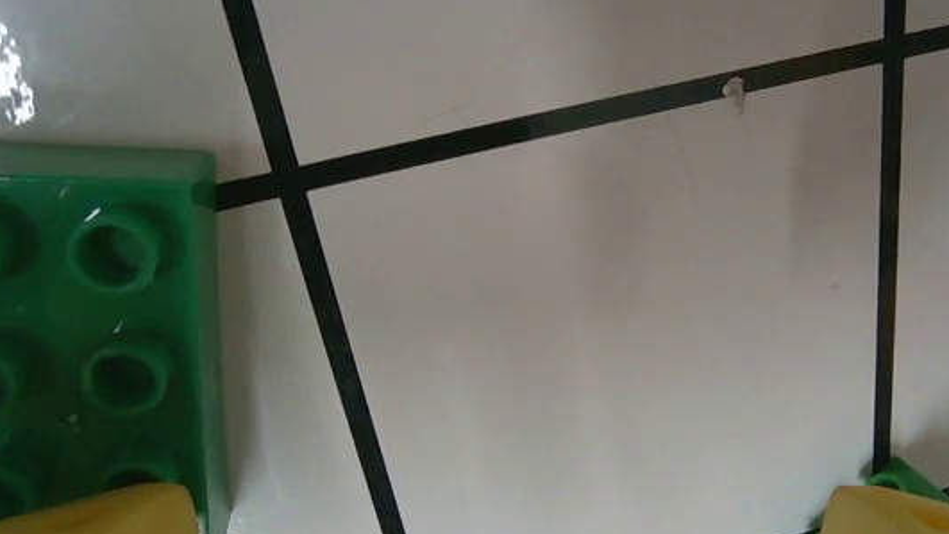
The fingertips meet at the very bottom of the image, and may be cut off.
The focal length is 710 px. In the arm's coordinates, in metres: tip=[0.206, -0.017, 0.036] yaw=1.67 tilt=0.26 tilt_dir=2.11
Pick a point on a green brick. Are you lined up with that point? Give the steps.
Green brick: at (70, 320)
Spot straight below the gripper: (463, 399)
Error right in the picture ≈ -0.053 m
Error up in the picture ≈ 0.027 m
Picture right, in the arm's axes = (cos(yaw), sin(yaw)) = (cos(1.67), sin(1.67)) = (-0.099, 0.995)
Picture up, in the arm's axes = (-sin(yaw), cos(yaw)) = (-0.995, -0.099)
Move = error right × picture right + error up × picture up = -0.053 × (-0.099, 0.995) + 0.027 × (-0.995, -0.099) = (-0.022, -0.055) m
Target = tip + move = (0.206, -0.017) + (-0.022, -0.055) = (0.184, -0.072) m
Distance to move = √((-0.022)² + (-0.055)²) = 0.059 m
Lined up (within 0.02 m)? 0.059 ≥ 0.02, so no
